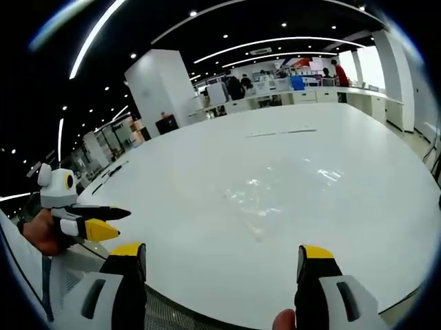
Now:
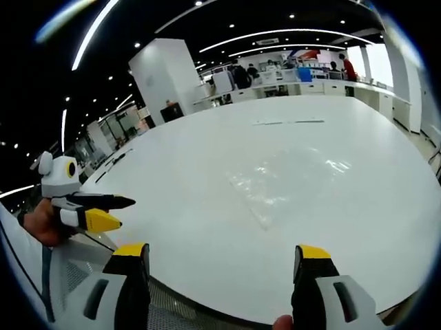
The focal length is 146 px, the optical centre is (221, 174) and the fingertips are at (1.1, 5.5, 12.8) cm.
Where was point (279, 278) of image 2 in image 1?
[273, 286]
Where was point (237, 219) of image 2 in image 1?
[231, 231]
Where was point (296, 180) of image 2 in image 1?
[289, 191]
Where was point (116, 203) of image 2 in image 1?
[112, 214]
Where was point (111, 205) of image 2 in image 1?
[108, 216]
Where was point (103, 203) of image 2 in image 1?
[100, 214]
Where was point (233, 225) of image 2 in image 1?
[227, 237]
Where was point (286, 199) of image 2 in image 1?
[279, 209]
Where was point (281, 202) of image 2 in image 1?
[274, 213]
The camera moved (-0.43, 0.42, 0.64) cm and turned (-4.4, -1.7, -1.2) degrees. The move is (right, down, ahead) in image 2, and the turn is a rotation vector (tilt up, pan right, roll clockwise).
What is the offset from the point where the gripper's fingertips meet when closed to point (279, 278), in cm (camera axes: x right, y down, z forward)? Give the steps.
In image 1: (273, 286)
Lens distortion: too large to triangulate
Depth ~ 13.7 cm
Right of the camera ~ 7.2 cm
Down from the camera ~ 12.9 cm
From the fingertips = (right, down, depth) - fingertips = (7.2, 12.9, 13.7) - (1.1, 5.5, 12.8) = (6.1, 7.4, 0.9) cm
If I closed now, would that point be between the fingertips? no
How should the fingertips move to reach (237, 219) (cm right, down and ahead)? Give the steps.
In image 1: (231, 231)
Lens distortion: small
Corrected for the turn = (231, 231) rotated by (4.4, 1.7, 1.2) degrees = (234, 219)
Parallax in x = 234 - 237 = -3 px, too small to triangulate
Depth ~ 23.5 cm
Right of the camera ~ 2.6 cm
Down from the camera ~ 7.6 cm
From the fingertips = (right, down, depth) - fingertips = (2.6, 7.6, 23.5) - (1.1, 5.5, 12.8) = (1.5, 2.1, 10.7) cm
If I closed now, would that point be between the fingertips? no
